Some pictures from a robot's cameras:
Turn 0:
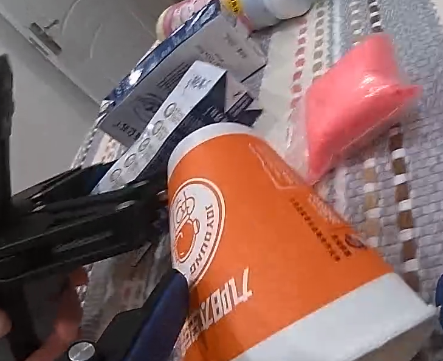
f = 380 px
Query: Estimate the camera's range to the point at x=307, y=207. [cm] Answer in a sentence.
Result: The photo places the point at x=307, y=207 at a depth of 11.4 centimeters.
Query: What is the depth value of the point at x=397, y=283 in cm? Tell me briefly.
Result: The depth of the point at x=397, y=283 is 8.7 centimeters.
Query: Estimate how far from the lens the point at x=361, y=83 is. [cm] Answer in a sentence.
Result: The range from the camera to the point at x=361, y=83 is 14.3 centimeters.
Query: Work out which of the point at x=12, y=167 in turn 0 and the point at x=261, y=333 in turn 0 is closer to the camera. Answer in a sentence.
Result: Of the point at x=261, y=333 in turn 0 and the point at x=12, y=167 in turn 0, the one nearer the lens is the point at x=261, y=333 in turn 0.
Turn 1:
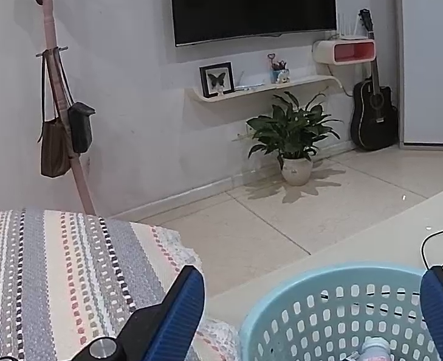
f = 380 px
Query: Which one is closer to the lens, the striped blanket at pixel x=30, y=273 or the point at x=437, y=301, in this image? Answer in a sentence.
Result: Comparing the striped blanket at pixel x=30, y=273 and the point at x=437, y=301, the smaller distance from the camera belongs to the point at x=437, y=301.
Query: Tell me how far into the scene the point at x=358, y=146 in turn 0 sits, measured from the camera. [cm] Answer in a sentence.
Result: Along the camera's viewing axis, the point at x=358, y=146 in turn 0 is 16.1 centimeters out.
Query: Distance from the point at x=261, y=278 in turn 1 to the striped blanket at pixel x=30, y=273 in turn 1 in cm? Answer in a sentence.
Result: The vector from the striped blanket at pixel x=30, y=273 in turn 1 to the point at x=261, y=278 in turn 1 has a length of 55.8 centimeters.
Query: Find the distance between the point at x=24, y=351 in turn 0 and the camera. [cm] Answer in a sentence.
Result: The point at x=24, y=351 in turn 0 is at a depth of 16.5 centimeters.
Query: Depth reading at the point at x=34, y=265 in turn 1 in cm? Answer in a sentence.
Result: The point at x=34, y=265 in turn 1 lies at roughly 39.9 centimeters from the camera.
